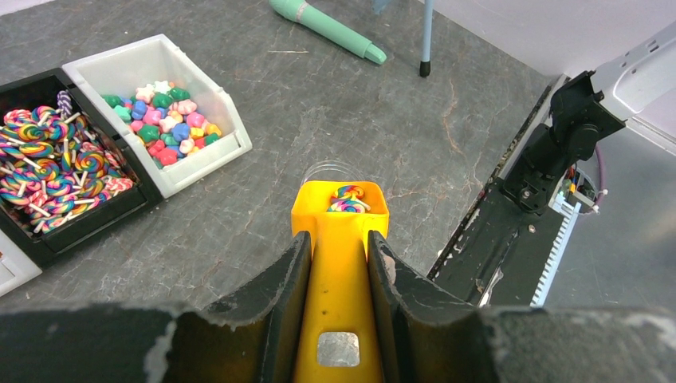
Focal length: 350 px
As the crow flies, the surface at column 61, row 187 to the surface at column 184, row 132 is 13.9 cm.
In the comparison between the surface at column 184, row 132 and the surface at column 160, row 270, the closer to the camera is the surface at column 160, row 270.
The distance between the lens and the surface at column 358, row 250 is 15.0 cm.
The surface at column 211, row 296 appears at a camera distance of 35.6 cm.
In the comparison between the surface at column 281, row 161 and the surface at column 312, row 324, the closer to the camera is the surface at column 312, row 324.
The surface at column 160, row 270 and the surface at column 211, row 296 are 6.1 cm apart.
